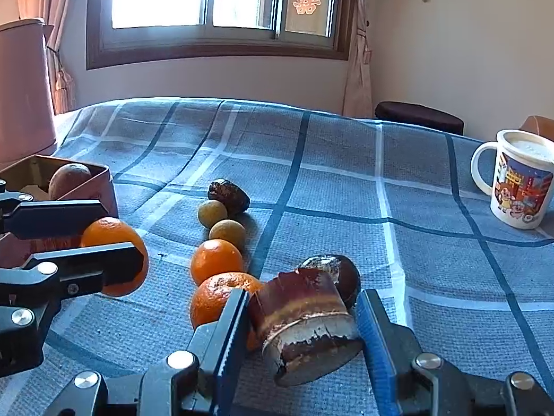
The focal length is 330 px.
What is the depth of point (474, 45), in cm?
187.7
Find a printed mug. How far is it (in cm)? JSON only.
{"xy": [529, 162], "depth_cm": 28.4}
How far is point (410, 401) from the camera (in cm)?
6.7
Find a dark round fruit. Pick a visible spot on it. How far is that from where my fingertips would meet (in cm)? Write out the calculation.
Where the fingertips would meet: pixel (303, 303), depth ≈ 12.9 cm
Dark round fruit: pixel (228, 193), depth ≈ 27.7 cm
Ahead = object depth - fingertip depth = 27.7 - 12.9 = 14.8 cm
Right of the fingertips ≈ -6.4 cm
Down from the fingertips ≈ -5.3 cm
Total distance = √(ahead² + right² + down²) = √(14.8² + (-6.4)² + (-5.3)²) = 17.0 cm
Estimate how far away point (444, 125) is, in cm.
178.4
